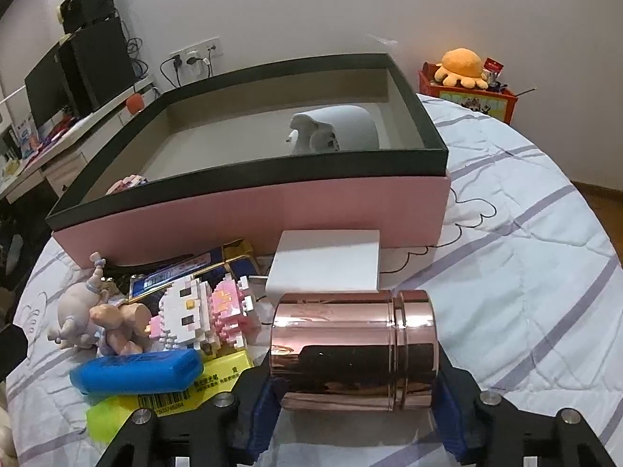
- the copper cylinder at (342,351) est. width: 53 mm
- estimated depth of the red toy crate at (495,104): 792 mm
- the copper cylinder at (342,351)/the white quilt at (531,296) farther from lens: the white quilt
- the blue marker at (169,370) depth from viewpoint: 87 mm
